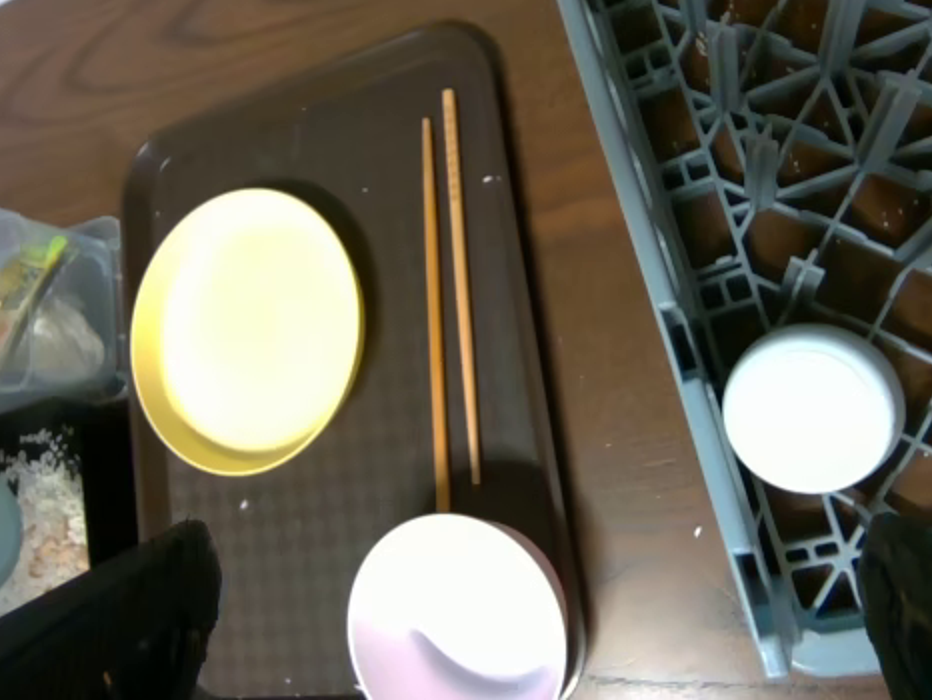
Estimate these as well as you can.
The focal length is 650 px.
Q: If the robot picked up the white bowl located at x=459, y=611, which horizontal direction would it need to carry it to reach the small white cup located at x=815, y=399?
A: right
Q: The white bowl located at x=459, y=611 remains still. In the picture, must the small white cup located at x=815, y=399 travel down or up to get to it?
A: down
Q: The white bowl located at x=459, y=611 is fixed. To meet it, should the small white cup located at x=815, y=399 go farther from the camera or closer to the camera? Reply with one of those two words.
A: farther
